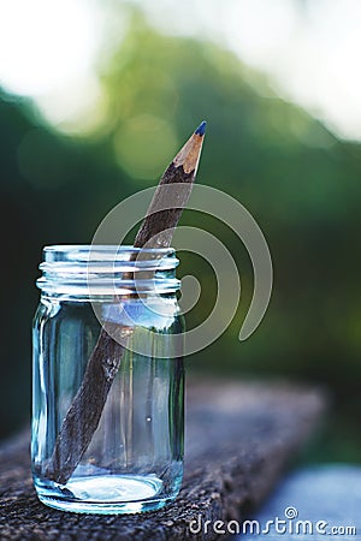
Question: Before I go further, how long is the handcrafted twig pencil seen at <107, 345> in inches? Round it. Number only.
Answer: 7

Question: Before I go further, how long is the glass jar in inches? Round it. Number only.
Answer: 5

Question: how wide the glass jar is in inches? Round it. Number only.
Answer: 3

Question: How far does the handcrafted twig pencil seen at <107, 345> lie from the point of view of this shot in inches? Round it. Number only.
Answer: 24

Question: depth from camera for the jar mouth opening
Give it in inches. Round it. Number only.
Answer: 24

